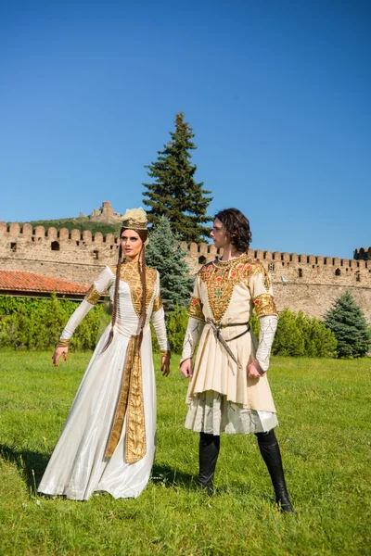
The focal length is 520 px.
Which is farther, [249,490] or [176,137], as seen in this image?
[176,137]

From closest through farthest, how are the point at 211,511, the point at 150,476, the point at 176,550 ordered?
the point at 176,550
the point at 211,511
the point at 150,476

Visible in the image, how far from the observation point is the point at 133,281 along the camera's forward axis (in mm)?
3988

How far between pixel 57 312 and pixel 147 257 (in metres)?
6.46

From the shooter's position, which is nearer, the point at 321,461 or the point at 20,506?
the point at 20,506

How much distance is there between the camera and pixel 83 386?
369 centimetres

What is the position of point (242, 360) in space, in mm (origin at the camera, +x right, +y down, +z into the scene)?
(380, 547, 3488)

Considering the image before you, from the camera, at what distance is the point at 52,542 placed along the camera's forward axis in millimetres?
2877

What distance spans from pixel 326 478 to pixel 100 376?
1.94 meters

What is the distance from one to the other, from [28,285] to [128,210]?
1696 centimetres

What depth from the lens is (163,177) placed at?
3003cm

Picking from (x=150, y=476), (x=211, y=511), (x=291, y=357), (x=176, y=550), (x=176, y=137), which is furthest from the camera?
(x=176, y=137)

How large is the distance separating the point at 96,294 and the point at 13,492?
4.94ft

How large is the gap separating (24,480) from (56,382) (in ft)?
17.1

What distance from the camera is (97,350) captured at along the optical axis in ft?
12.5

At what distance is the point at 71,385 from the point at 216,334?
5.82m

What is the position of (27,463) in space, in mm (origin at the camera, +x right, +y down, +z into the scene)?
(-1311, 1542, 4340)

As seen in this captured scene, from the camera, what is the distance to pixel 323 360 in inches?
680

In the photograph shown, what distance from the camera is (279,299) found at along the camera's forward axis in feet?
105

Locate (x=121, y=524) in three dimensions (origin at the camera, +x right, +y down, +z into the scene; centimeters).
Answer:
(-38, 147, 312)

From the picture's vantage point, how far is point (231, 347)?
353 centimetres

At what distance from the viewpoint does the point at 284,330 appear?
1788 centimetres

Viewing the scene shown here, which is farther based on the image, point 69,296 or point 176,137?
point 176,137
